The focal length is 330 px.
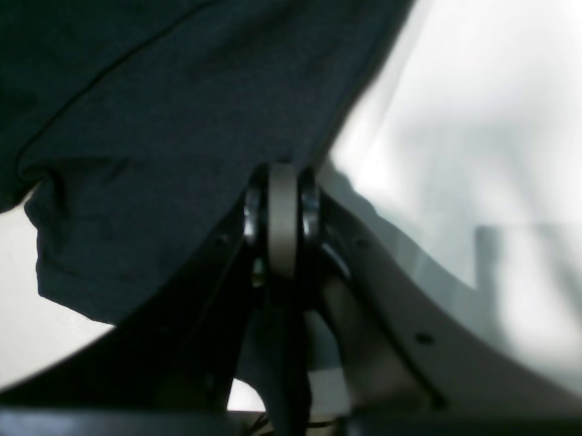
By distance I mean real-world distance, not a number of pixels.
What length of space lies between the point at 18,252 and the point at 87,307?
0.074 meters

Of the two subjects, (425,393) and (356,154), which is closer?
(425,393)

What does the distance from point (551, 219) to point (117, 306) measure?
0.181m

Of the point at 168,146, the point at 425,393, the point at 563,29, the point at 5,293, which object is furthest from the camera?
the point at 5,293

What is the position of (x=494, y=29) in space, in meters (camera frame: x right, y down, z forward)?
(0.054, -0.050, 0.087)

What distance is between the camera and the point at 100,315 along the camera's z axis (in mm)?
172

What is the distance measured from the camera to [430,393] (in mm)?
47

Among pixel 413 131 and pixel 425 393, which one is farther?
pixel 413 131

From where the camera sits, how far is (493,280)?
0.323 feet

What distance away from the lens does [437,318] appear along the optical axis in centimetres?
6.1

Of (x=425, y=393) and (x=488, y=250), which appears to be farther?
(x=488, y=250)

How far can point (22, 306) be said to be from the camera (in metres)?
0.223

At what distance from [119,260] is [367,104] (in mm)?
137

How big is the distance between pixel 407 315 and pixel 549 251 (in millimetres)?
59

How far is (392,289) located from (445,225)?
0.146 ft

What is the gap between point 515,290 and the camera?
0.096 metres

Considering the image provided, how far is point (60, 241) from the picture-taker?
176 millimetres

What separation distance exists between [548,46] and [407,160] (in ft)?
0.141

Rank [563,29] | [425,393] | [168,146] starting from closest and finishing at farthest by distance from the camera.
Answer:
[425,393] → [563,29] → [168,146]

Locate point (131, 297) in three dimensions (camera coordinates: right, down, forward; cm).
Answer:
(-7.8, 3.9, 16.3)

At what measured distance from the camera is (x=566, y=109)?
8.3cm

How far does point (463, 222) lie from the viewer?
9.9cm

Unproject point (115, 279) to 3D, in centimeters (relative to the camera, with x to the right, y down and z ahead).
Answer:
(-8.8, 3.1, 16.6)
